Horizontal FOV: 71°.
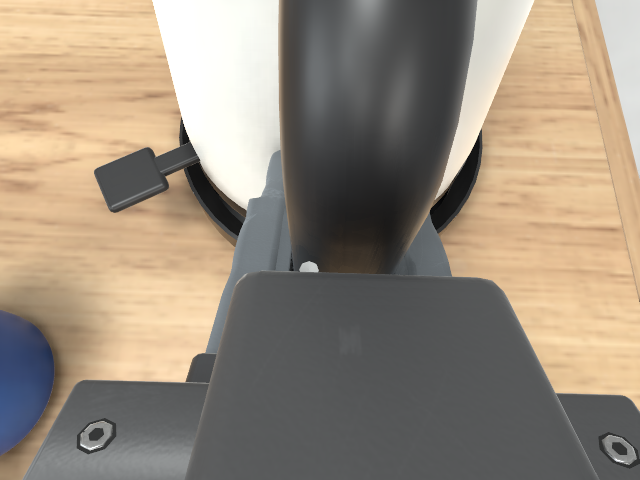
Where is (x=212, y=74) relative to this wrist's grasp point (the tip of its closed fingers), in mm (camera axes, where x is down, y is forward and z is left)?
(-28, -24, 40)

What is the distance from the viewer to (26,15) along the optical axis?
0.321 m

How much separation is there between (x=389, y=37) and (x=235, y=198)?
177mm

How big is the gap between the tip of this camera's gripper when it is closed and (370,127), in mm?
118

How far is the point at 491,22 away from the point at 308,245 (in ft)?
0.311

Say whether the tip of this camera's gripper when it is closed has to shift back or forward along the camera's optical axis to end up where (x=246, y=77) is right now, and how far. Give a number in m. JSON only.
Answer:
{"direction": "back", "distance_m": 0.032}

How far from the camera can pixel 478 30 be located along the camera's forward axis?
0.123 metres

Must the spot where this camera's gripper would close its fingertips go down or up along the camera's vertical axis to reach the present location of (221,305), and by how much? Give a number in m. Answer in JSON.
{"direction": "down", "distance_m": 0.039}

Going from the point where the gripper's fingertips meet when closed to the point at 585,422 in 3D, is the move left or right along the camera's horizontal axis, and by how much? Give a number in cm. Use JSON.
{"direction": "right", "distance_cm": 3.1}

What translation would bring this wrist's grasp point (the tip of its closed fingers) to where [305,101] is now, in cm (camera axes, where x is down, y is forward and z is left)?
(1.0, -11.5, 0.7)

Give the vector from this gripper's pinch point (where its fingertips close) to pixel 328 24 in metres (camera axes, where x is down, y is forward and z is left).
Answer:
(0.003, -0.121, 0.005)

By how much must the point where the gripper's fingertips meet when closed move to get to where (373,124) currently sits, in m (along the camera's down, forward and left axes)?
(0.013, -0.117, 0.000)

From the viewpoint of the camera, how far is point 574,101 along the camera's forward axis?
0.303 metres

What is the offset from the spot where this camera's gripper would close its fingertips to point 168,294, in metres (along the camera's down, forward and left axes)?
(0.056, 0.085, 0.091)

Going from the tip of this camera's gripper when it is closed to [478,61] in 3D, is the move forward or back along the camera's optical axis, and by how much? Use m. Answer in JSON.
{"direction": "back", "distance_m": 0.030}

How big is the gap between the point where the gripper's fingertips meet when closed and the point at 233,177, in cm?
5.2

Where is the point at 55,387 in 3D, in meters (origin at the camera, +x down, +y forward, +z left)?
(0.077, 0.233, 0.139)

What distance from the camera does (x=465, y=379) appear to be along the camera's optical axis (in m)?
0.039

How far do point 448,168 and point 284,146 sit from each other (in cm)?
15.1

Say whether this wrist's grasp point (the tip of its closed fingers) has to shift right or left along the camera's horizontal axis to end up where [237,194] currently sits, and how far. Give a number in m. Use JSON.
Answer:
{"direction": "left", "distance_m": 0.044}
